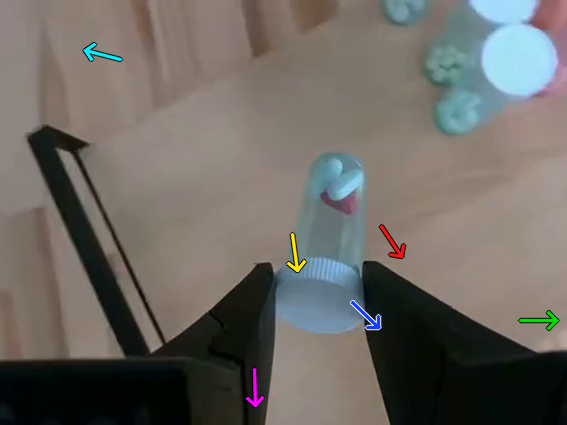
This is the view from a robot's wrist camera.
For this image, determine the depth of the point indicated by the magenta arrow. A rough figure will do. Around 7 cm
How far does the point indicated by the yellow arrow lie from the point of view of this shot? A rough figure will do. Around 10 cm
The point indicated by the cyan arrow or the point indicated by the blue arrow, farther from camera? The point indicated by the cyan arrow
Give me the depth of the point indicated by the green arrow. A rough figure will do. Around 19 cm
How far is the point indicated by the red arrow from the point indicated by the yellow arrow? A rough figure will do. Around 11 cm
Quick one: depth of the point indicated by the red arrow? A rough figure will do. Around 19 cm
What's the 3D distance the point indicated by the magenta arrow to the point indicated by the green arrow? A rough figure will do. Around 18 cm
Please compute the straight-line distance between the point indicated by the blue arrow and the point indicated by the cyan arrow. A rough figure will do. Around 39 cm
